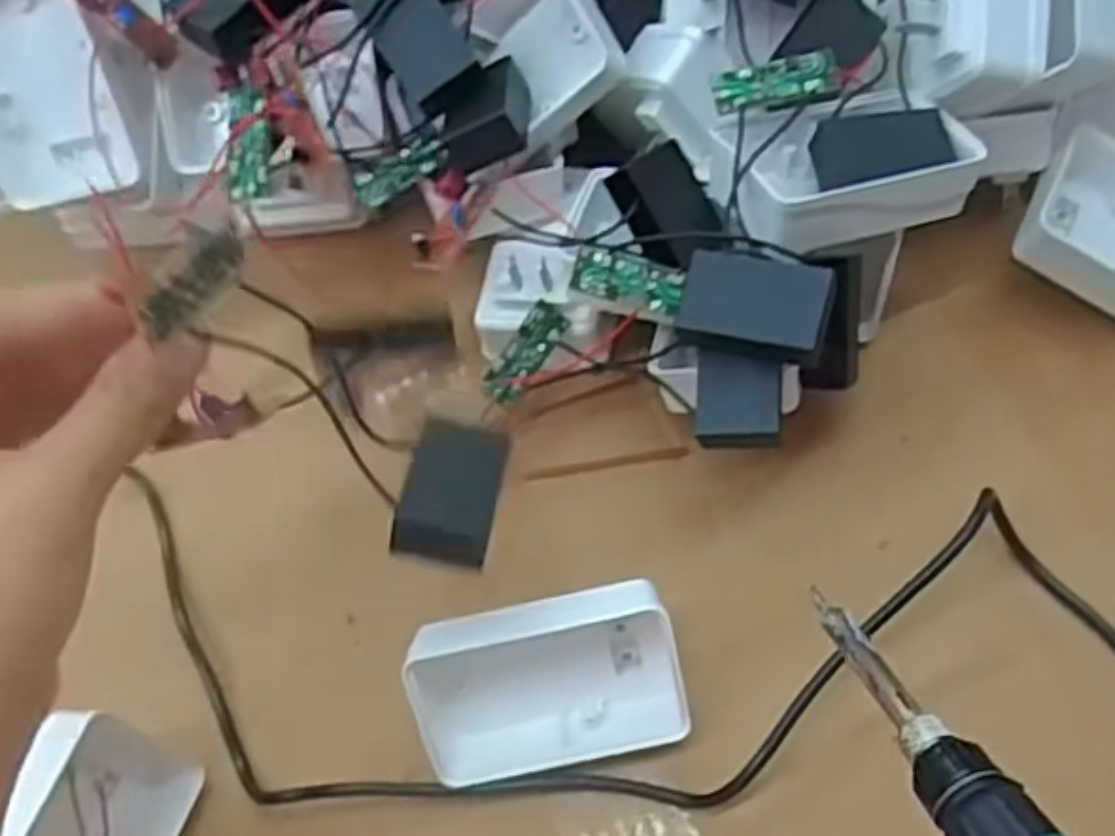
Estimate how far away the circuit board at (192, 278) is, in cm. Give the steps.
Endpoints: (236, 232), (148, 337)
Physical size ≈ 3.5 cm
Size in the image = √((236 − 148)² + (337 − 232)²) = 137 px
Focal length ≈ 1050 px
Distance = focal length × physical size ÷ size in the image = 1050 × 3.5 ÷ 137 = 26.8 cm
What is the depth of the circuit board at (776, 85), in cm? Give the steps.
Endpoints: (713, 96), (840, 72)
Physical size ≈ 4.7 cm
Size in the image = √((840 − 713)² + (96 − 72)²) = 129 px
Distance = focal length × physical size ÷ size in the image = 1050 × 4.7 ÷ 129 = 38.3 cm
